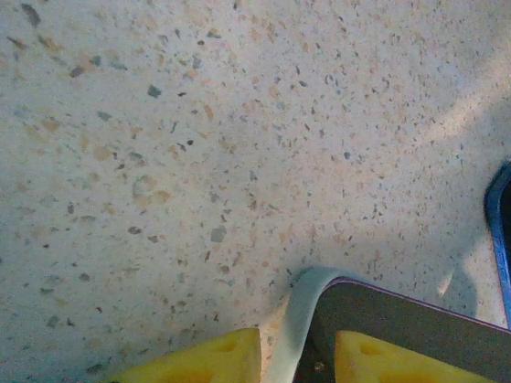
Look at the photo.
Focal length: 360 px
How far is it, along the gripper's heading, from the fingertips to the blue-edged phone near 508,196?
About 15.6 centimeters
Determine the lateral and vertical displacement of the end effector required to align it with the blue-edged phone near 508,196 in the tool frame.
Right: 14.3 centimeters, down: 2.2 centimeters
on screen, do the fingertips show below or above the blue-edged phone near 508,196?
Below
